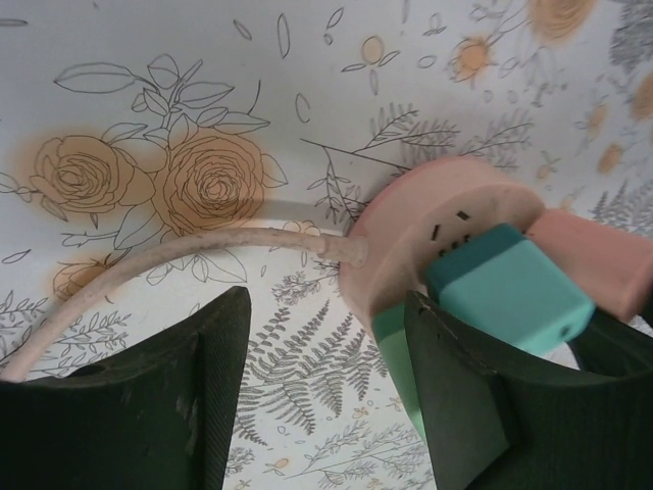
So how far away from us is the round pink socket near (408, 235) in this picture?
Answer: 15.8 centimeters
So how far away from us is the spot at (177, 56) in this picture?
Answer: 12.2 centimeters
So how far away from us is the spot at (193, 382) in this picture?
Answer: 8.8 centimeters
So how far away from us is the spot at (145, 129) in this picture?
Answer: 12.8 centimeters
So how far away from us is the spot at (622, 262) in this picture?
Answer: 14.1 centimeters
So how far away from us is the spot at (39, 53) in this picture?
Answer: 10.8 centimeters
